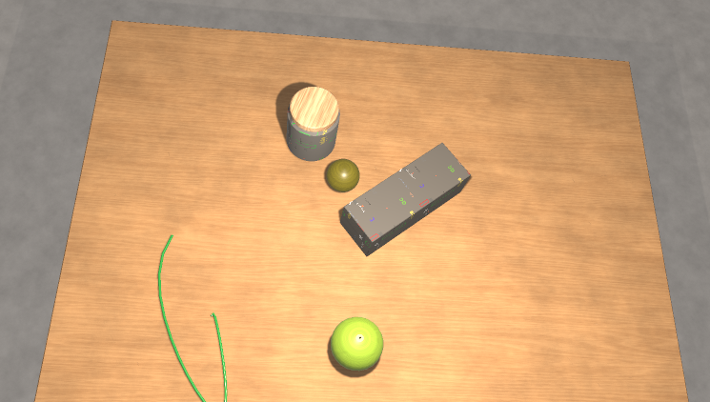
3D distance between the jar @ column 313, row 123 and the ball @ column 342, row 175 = 10.1 cm
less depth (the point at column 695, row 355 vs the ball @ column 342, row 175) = the ball @ column 342, row 175
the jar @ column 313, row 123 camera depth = 108.2 cm
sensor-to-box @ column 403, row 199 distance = 109.4 cm
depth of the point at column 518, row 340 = 109.2 cm
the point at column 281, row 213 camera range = 113.5 cm
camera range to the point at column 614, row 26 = 222.7 cm
